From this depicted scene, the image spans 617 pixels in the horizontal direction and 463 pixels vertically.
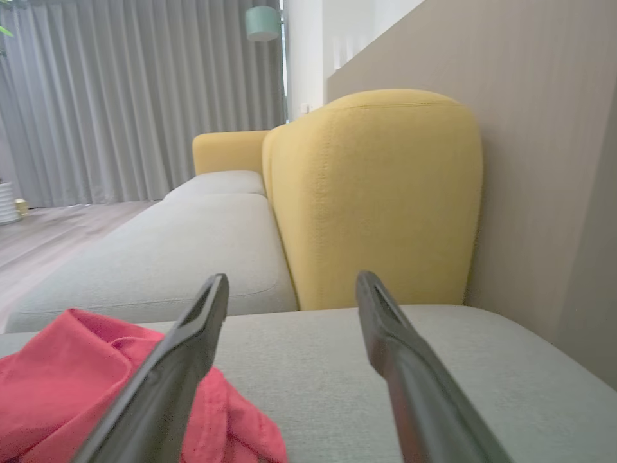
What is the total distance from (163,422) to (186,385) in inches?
0.46

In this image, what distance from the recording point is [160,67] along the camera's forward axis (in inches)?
131.54

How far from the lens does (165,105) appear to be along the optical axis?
3429 millimetres

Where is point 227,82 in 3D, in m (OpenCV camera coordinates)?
(-0.881, -1.601, 3.485)

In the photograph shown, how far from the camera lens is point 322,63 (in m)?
1.772

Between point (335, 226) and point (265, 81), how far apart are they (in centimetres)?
346.4

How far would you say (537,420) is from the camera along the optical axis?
0.263 meters

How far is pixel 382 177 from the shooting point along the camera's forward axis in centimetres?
51.1

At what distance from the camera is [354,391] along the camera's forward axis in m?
0.291

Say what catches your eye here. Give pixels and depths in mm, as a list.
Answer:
- garment (18,399): 178 mm
- yellow sofa backrest (384,192): 516 mm

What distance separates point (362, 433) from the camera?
246mm

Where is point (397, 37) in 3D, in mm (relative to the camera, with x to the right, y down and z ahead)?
(240, -524, 908)

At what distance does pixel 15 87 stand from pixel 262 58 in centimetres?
261.9

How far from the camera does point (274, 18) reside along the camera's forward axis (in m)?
2.944

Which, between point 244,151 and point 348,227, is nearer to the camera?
point 348,227

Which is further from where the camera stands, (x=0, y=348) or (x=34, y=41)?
(x=34, y=41)

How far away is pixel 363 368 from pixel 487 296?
0.367 meters

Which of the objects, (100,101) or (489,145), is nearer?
(489,145)
